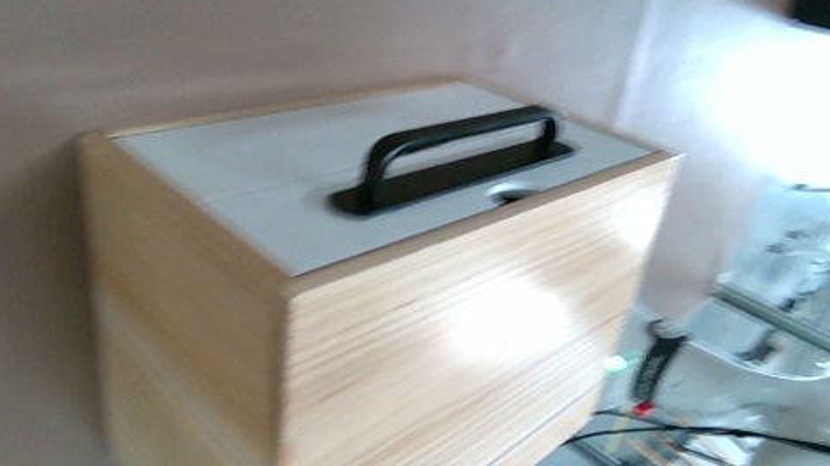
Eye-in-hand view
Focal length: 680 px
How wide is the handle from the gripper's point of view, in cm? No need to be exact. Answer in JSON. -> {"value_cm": 4}
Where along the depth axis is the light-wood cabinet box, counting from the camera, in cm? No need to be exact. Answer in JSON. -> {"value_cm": 31}
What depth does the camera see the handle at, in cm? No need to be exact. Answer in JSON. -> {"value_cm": 35}
